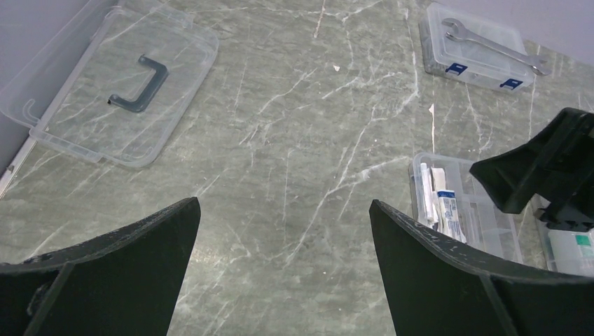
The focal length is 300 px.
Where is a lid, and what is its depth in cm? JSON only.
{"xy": [143, 66], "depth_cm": 40.1}
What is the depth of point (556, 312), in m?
0.047
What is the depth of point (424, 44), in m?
0.553
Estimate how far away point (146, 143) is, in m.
0.365
